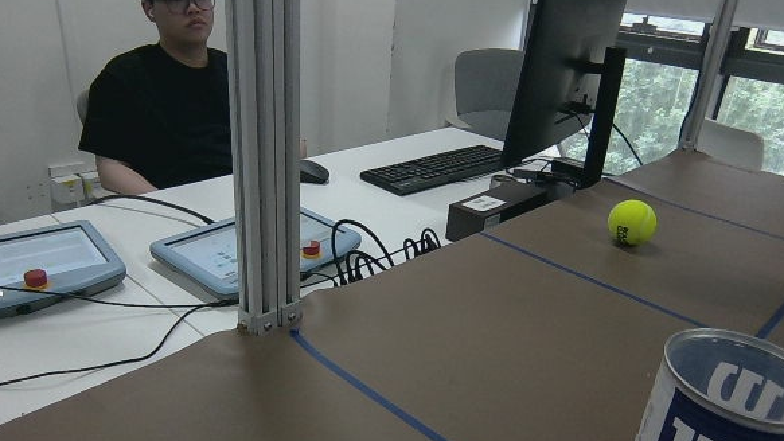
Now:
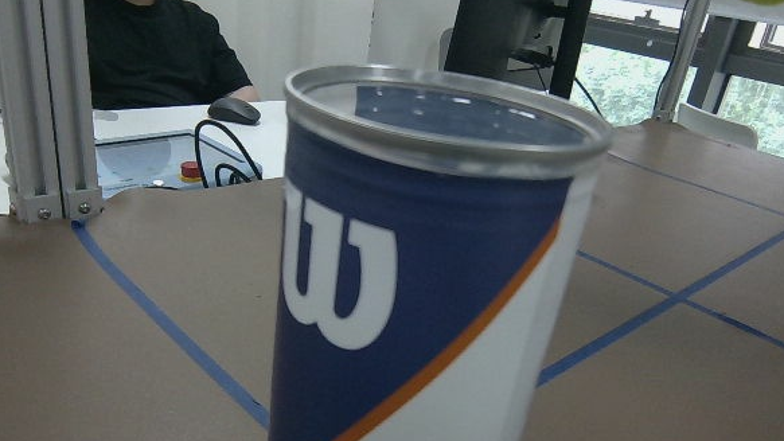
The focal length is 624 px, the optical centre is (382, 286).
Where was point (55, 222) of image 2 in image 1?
[276, 332]
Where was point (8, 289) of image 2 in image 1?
[280, 396]
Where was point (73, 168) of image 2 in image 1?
[286, 289]
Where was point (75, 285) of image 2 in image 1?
[323, 387]
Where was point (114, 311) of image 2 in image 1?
[363, 406]
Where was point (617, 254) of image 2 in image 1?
[695, 309]
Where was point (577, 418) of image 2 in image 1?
out of view
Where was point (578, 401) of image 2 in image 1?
out of view
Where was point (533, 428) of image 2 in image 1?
out of view
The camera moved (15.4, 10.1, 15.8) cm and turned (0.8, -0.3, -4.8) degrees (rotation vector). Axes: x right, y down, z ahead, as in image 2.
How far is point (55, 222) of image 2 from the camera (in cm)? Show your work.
Same point in image 1: (276, 332)
Lens distortion: small
Corrected for the turn = (276, 332) rotated by (-0.8, 0.3, 4.8) degrees = (275, 332)
Parallax in x = 275 − 55 = 220 px
Pixels from centre = 275 − 382 = -107 px
Depth = (focal length × move right − pixels from centre × move ahead) / parallax = (624 × 15.4 − (-107) × 15.8) / 220 = (9609.6 − (-1690.6)) / 220 = 11300.2 / 220 = 51.4 cm
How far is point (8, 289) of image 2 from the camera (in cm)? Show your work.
Same point in image 1: (280, 396)
Lens distortion: small
Corrected for the turn = (280, 396) rotated by (-0.8, 0.3, 4.8) degrees = (274, 396)
Parallax in x = 274 − 8 = 266 px
Pixels from centre = 274 − 382 = -108 px
Depth = (focal length × move right − pixels from centre × move ahead) / parallax = (624 × 15.4 − (-108) × 15.8) / 266 = (9609.6 − (-1706.4)) / 266 = 11316 / 266 = 42.5 cm
